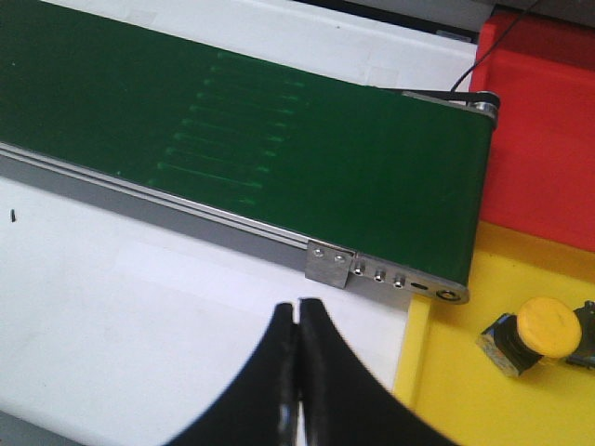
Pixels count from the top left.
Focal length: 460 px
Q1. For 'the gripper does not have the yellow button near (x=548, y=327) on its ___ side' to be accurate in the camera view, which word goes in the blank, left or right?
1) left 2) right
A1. 1

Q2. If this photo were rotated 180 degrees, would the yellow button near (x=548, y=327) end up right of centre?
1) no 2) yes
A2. 1

